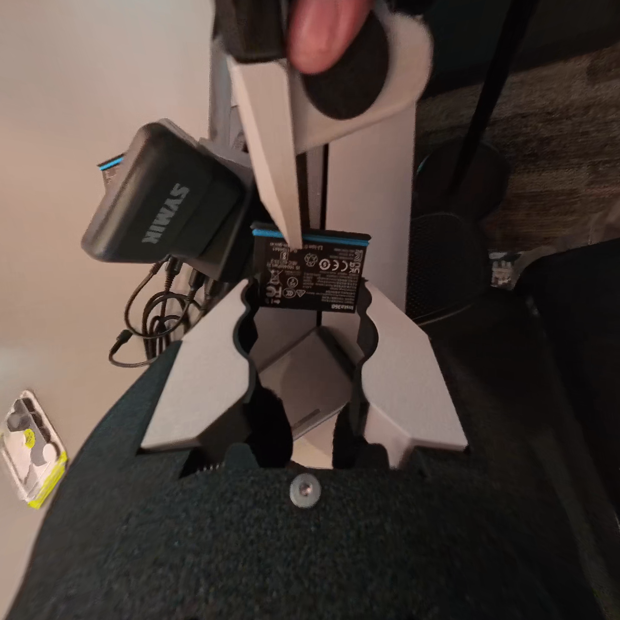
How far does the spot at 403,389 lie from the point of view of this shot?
It's about 75 mm away.
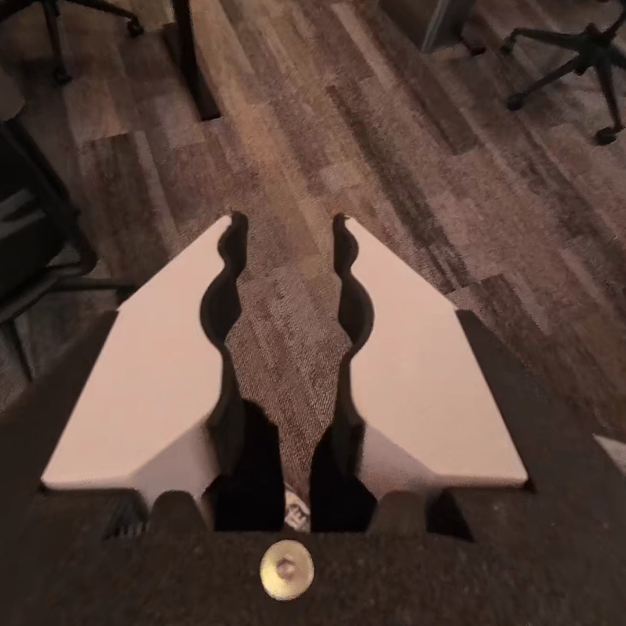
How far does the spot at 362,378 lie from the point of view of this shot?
It's about 81 mm away.
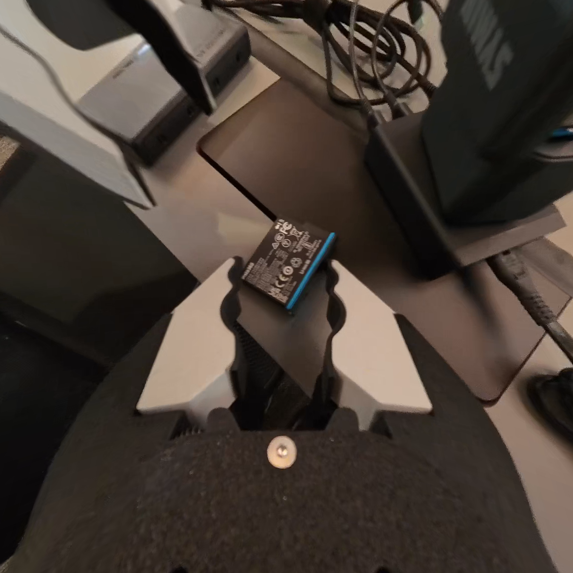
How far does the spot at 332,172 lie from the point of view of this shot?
It's about 174 mm away.
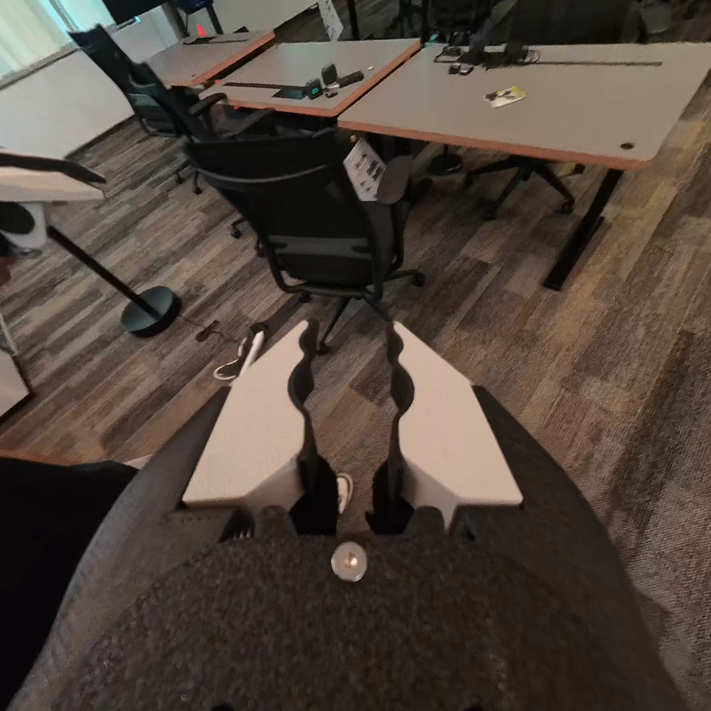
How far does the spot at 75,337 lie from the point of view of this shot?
It's about 2072 mm away.
